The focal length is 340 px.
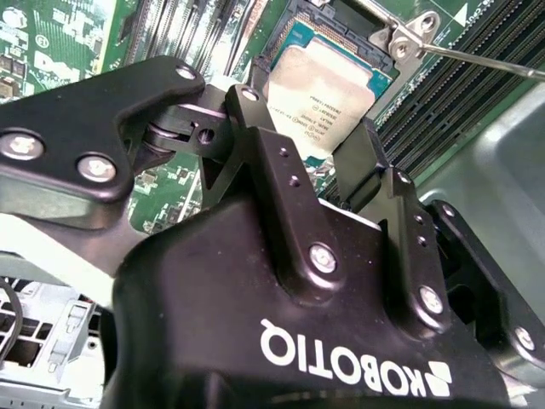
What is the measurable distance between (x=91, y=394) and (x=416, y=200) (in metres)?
0.231

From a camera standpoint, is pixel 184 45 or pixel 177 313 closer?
pixel 177 313

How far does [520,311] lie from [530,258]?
6.2 centimetres

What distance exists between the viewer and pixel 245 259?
0.199 feet

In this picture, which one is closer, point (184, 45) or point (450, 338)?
point (450, 338)

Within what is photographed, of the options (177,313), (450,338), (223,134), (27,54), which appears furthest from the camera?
(27,54)

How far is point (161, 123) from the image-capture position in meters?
0.094

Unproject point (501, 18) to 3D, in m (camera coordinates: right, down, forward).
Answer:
(0.092, -0.075, 0.135)

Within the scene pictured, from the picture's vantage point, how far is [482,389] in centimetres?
6.6

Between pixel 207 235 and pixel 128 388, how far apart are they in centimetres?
2.6

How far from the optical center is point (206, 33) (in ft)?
0.455

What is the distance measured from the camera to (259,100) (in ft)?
0.334

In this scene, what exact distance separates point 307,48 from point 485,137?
0.360 feet

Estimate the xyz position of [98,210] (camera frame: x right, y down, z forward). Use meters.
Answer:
(-0.029, 0.001, 0.057)

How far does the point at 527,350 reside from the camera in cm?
7.6

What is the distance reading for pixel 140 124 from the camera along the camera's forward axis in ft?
0.273

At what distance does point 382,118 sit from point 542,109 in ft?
0.231

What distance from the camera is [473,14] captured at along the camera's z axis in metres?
0.134

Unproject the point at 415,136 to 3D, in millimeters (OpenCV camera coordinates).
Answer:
(73, -34, 172)

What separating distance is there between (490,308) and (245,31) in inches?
5.09

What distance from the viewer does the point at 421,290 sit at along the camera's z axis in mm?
69

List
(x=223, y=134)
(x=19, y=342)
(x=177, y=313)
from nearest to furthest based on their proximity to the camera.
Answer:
1. (x=177, y=313)
2. (x=223, y=134)
3. (x=19, y=342)

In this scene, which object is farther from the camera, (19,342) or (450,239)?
(19,342)
